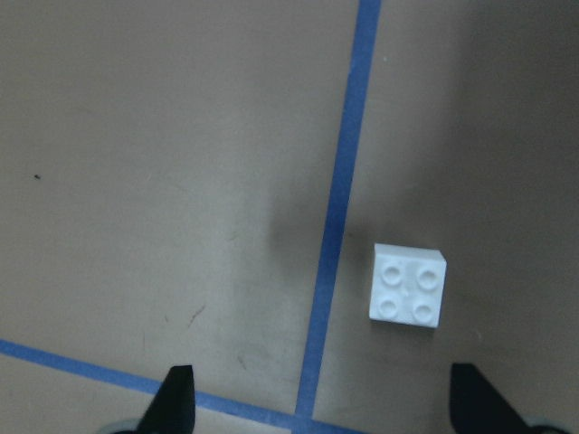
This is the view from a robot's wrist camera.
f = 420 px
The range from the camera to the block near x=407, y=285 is 196mm.
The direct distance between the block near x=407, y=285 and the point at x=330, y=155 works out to 73mm.
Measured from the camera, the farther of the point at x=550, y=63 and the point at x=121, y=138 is the point at x=121, y=138.
